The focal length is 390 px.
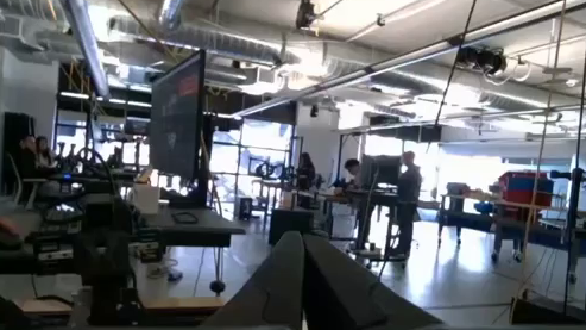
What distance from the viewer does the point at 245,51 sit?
4.597 meters

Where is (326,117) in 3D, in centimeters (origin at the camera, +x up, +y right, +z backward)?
(68.8, 47.4, -568.8)

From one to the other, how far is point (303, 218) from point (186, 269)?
6.809 ft

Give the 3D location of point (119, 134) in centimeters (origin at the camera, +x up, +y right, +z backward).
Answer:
(40.7, -228.7, -492.8)

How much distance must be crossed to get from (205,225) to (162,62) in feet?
14.856

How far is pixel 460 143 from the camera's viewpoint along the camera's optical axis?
555.3 cm

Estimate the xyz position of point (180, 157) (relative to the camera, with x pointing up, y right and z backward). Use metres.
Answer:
(0.022, -0.358, -1.196)

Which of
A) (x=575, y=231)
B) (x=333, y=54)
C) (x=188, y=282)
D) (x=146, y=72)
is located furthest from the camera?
(x=146, y=72)

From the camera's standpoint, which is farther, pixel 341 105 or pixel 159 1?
pixel 341 105

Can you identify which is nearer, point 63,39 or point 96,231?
point 96,231

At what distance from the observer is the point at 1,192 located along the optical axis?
5068mm

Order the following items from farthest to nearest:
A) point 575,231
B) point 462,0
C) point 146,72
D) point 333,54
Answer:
point 146,72, point 333,54, point 462,0, point 575,231

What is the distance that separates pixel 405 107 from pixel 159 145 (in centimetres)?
487.5

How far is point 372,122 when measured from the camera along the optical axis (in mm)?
5742

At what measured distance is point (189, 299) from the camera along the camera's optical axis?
0.895 meters

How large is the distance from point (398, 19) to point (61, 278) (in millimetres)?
4087

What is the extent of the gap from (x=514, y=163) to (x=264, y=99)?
3631mm

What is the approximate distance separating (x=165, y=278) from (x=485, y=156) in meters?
4.536

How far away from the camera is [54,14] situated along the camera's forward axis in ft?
12.451

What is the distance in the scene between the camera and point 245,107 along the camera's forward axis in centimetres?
560.3

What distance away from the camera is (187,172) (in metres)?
1.139

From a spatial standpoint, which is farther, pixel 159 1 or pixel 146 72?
pixel 146 72

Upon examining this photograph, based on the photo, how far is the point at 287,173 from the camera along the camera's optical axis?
18.258 ft
